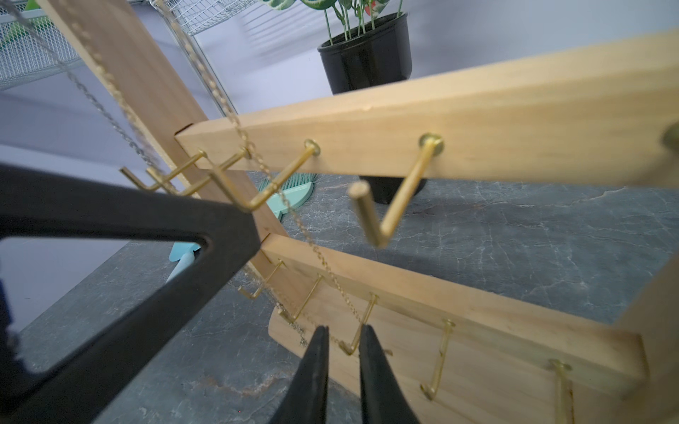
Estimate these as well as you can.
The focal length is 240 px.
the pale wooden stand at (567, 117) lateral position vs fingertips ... Right 0.041 meters.
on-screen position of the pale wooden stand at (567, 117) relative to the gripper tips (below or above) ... Above.
